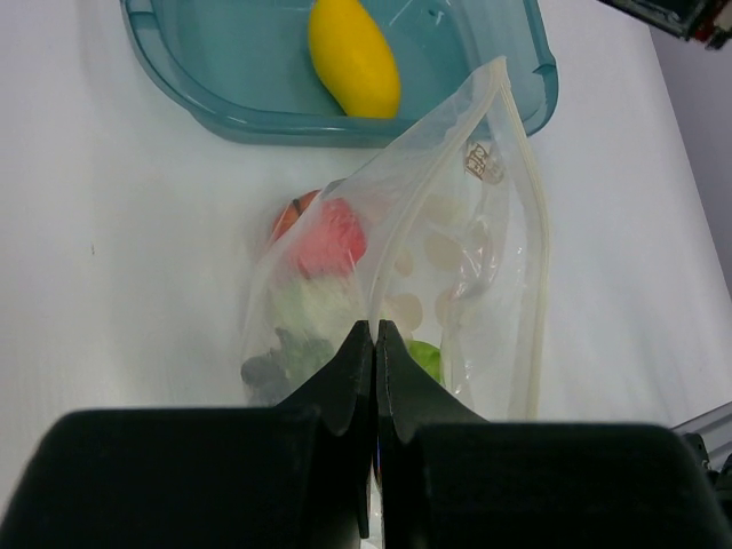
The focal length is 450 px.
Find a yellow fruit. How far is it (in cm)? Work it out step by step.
Pixel: (351, 56)
Edge pixels: (316, 71), (389, 47)
Size in pixels = sqrt((389 - 316)^2 + (71 - 47)^2) = 77 px
True size ≈ 6.7 cm
Distance from the camera = focal length * true size / size in pixels = 450 * 6.7 / 77 = 39.2 cm
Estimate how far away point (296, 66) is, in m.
0.407
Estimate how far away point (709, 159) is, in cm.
63.9
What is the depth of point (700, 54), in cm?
63.3
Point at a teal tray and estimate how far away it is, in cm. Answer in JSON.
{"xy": [230, 60], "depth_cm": 38.2}
